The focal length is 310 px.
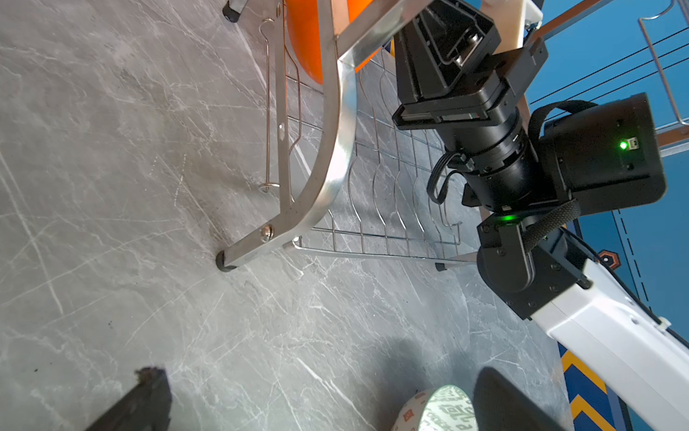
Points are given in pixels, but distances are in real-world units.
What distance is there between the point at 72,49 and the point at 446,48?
0.26 meters

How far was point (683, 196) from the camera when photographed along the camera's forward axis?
682 millimetres

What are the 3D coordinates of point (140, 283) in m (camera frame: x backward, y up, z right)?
(-0.199, -0.042, -0.134)

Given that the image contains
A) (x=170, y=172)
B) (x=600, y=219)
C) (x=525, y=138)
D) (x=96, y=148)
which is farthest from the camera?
(x=600, y=219)

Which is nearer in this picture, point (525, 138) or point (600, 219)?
point (525, 138)

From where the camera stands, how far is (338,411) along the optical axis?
0.28 metres

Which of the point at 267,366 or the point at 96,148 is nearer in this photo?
the point at 96,148

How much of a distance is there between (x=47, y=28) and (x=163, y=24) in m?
0.08

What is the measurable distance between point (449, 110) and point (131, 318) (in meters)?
0.25

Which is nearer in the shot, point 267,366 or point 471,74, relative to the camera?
point 471,74

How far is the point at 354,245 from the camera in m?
0.34

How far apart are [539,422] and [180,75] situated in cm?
29.4

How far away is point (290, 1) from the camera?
22.5cm

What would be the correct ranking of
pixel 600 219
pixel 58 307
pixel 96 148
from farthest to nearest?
pixel 600 219, pixel 96 148, pixel 58 307

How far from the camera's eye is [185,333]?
0.21 meters

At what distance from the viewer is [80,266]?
0.18 meters

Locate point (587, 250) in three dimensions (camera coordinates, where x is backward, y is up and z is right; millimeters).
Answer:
(-296, -29, 216)

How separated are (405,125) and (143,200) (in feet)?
0.70

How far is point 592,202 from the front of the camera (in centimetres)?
24.5

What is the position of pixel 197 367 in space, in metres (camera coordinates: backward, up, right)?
(-0.211, -0.096, -0.101)

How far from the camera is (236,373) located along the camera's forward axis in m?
0.23

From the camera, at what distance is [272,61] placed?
325 mm

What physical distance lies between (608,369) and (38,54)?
45.2cm
